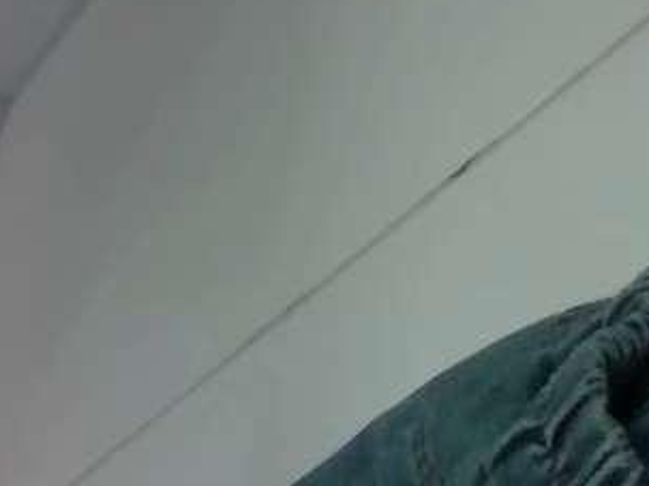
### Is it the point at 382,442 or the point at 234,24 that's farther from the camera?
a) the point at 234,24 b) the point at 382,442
a) the point at 234,24

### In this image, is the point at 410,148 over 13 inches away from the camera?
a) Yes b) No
a) Yes

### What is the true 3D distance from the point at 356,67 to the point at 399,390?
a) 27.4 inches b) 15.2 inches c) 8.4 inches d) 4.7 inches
c) 8.4 inches

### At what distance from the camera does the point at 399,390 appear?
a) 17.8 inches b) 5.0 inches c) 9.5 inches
a) 17.8 inches

